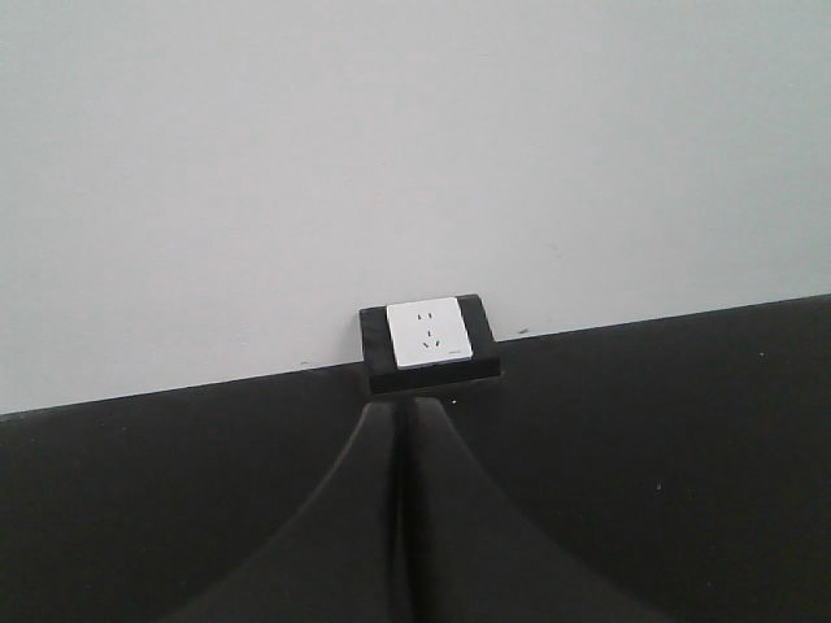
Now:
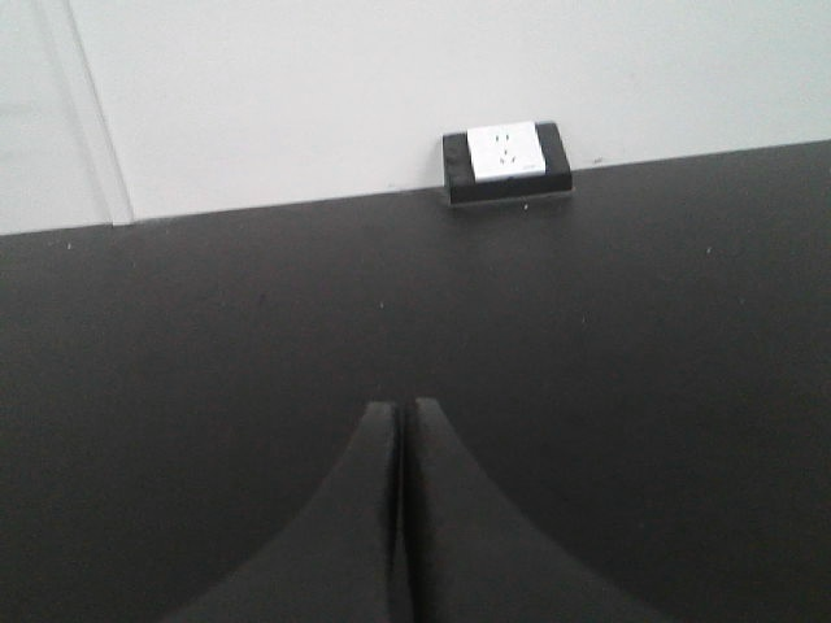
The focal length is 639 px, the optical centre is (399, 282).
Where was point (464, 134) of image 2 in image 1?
[383, 310]
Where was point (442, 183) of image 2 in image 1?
[361, 361]
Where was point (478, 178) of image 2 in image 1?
[400, 365]
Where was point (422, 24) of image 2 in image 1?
[334, 198]
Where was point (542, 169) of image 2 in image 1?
[468, 355]
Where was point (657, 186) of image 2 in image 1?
[590, 370]
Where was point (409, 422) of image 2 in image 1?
on the gripper
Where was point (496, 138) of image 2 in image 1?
[418, 317]
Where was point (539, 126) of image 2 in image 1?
[462, 301]
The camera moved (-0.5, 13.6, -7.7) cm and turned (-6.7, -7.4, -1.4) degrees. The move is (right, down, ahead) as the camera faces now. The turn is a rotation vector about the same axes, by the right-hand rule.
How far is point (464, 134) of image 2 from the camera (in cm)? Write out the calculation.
In image 1: (383, 310)
Lens distortion: small
Corrected for the turn = (383, 310) rotated by (6.7, 7.4, 1.4) degrees = (466, 236)
Shift in y = 236 - 134 = 102 px
Pixels from centre = 236 - 282 = -46 px
Depth = (focal length * move down - pixels from centre * move ahead) / shift = (639 * 13.6 - (-46) * (-7.7)) / 102 = (8690.4 - 354.2) / 102 = 8336.2 / 102 = 81.7 cm
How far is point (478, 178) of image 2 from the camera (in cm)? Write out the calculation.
In image 1: (400, 365)
Lens distortion: small
Corrected for the turn = (400, 365) rotated by (6.7, 7.4, 1.4) degrees = (482, 291)
Shift in y = 291 - 178 = 113 px
Pixels from centre = 291 - 282 = 9 px
Depth = (focal length * move down - pixels from centre * move ahead) / shift = (639 * 13.6 - 9 * (-7.7)) / 113 = (8690.4 - (-69.3)) / 113 = 8759.7 / 113 = 77.5 cm
